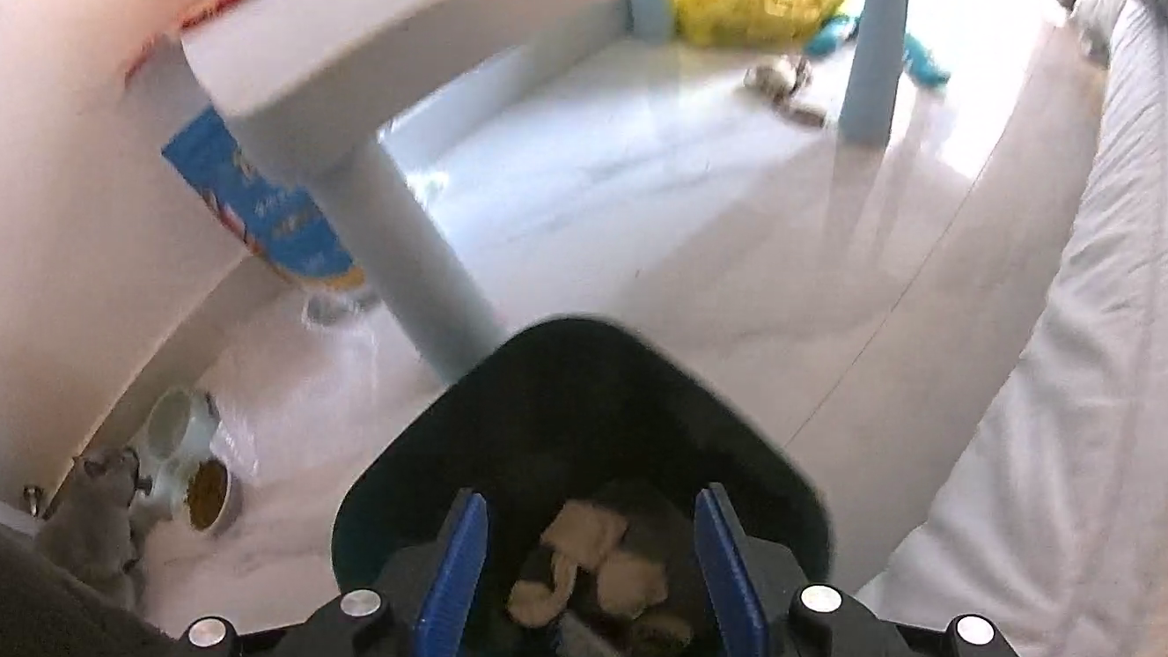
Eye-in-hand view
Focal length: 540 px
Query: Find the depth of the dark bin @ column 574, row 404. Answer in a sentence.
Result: The camera is separated from the dark bin @ column 574, row 404 by 37.9 centimeters.
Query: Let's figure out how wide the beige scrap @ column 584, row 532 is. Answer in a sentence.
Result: The beige scrap @ column 584, row 532 has a width of 6.2 centimeters.
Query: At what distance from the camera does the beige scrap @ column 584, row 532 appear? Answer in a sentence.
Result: The beige scrap @ column 584, row 532 lies at roughly 49.1 centimeters from the camera.
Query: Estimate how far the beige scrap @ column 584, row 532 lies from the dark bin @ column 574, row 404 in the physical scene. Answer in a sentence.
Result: The 3D distance between the dark bin @ column 574, row 404 and the beige scrap @ column 584, row 532 comes to 17.2 centimeters.
